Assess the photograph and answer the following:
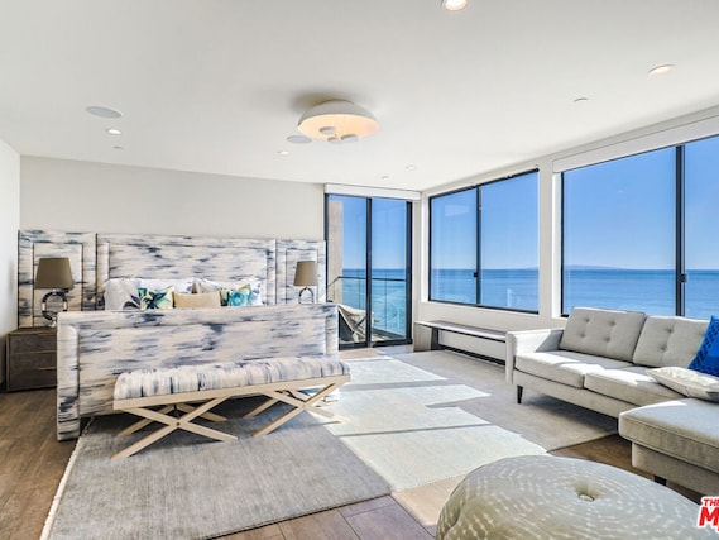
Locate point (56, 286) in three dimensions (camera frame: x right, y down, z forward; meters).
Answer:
(-3.14, 0.17, 4.37)

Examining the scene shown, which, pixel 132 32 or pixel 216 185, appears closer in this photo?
pixel 132 32

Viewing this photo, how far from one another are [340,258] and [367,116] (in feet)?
11.8

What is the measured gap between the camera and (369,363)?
5369 millimetres

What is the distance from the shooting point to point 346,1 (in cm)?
201

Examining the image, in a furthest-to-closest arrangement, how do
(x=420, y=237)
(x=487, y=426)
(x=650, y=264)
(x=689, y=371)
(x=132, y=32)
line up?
(x=420, y=237) > (x=650, y=264) > (x=487, y=426) > (x=689, y=371) > (x=132, y=32)

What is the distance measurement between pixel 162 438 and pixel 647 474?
122 inches

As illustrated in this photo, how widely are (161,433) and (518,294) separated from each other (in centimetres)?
435

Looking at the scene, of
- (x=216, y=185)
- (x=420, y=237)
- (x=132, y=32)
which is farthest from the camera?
(x=420, y=237)

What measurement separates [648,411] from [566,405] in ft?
5.01

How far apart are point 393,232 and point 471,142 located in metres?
2.87

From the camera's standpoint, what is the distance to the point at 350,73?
9.01 feet

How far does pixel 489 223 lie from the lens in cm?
585

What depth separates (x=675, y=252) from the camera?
3762mm

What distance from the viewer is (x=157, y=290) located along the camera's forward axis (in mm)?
4464

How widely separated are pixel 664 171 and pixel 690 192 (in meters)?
0.35

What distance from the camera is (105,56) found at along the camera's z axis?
8.19 feet

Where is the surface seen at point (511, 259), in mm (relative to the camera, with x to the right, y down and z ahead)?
(1991, -132, 5613)

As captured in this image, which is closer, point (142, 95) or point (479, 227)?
point (142, 95)

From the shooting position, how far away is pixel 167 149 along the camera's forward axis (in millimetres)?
4465

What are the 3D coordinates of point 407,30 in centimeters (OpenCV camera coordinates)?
(25, -126, 225)

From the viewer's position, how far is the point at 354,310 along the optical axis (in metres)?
6.68

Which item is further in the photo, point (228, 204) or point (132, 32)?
point (228, 204)
